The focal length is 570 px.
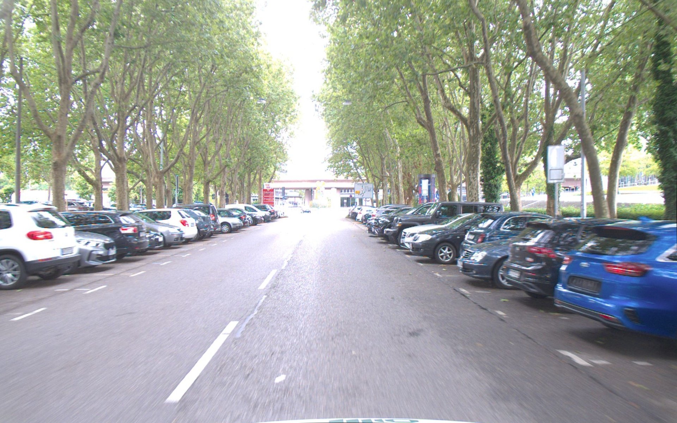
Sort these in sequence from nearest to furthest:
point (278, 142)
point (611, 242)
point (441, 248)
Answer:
point (611, 242)
point (441, 248)
point (278, 142)

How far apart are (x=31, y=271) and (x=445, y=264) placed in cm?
1032

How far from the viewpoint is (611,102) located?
34335 millimetres

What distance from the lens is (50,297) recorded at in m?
10.4

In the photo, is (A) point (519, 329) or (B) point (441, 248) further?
(B) point (441, 248)

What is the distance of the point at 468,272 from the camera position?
12.1 meters

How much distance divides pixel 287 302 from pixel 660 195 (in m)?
21.2

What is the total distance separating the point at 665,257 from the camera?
6284 mm

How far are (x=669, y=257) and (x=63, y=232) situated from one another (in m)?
11.1

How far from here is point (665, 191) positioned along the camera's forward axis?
24205 millimetres

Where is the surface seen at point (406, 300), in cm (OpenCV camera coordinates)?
(108, 152, 983)

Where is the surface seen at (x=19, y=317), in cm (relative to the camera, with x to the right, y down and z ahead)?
(-479, 155, 842)

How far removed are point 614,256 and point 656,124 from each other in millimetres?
20882

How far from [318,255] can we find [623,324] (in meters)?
12.6

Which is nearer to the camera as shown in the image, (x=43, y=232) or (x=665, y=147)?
(x=43, y=232)

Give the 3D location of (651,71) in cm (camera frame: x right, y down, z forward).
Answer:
(1326, -562, 2455)

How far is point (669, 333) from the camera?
20.0 feet

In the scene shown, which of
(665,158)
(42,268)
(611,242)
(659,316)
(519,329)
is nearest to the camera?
(659,316)

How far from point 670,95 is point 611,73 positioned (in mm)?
4639

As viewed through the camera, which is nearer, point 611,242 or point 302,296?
point 611,242

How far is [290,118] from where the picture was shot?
74.0 m

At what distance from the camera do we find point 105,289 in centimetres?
1128

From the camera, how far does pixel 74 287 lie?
11.6 m
